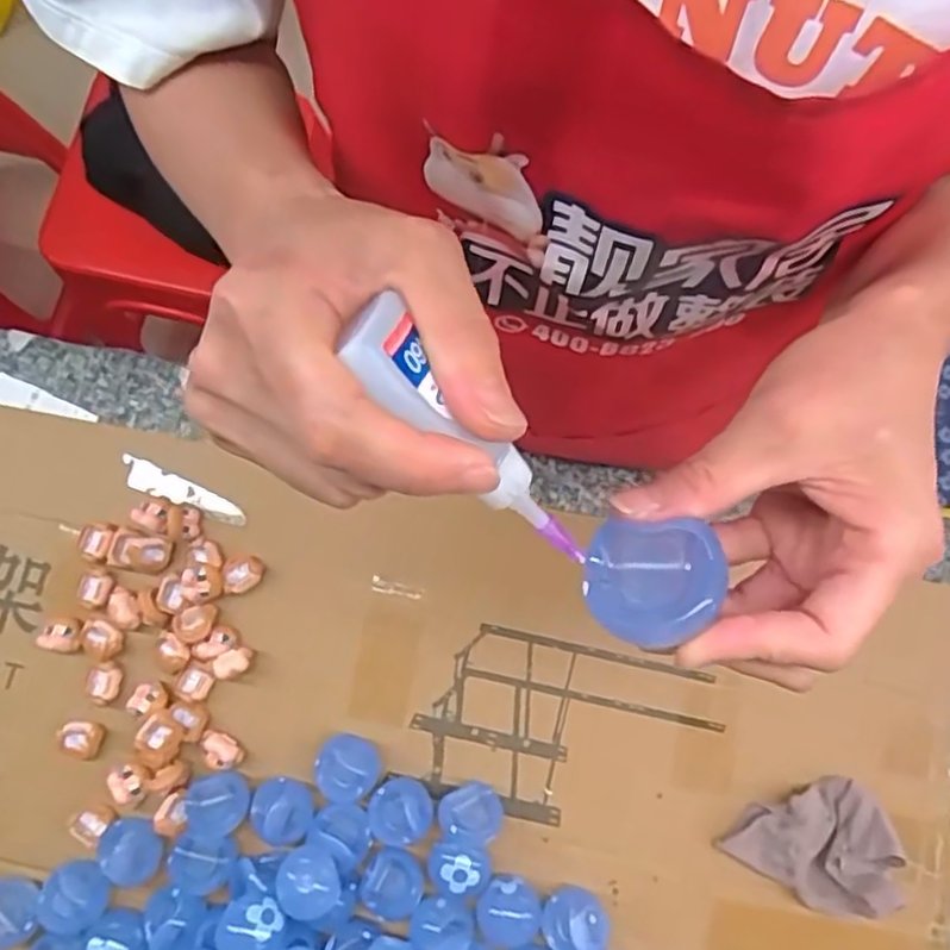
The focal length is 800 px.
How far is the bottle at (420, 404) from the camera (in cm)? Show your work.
Endpoints: (376, 297), (581, 565)
True span ≈ 9.1 cm
Apparent span = √((581 - 376)² + (565 - 297)²) = 337 px
Distance from the camera = focal length × true span / apparent span = 800 × 9.1 / 337 = 21.6 cm
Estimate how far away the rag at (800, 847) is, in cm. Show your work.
Endpoints: (717, 846), (902, 847)
True span ≈ 12.2 cm
Apparent span = √((902 - 717)² + (847 - 846)²) = 185 px
Distance from the camera = focal length × true span / apparent span = 800 × 12.2 / 185 = 52.8 cm
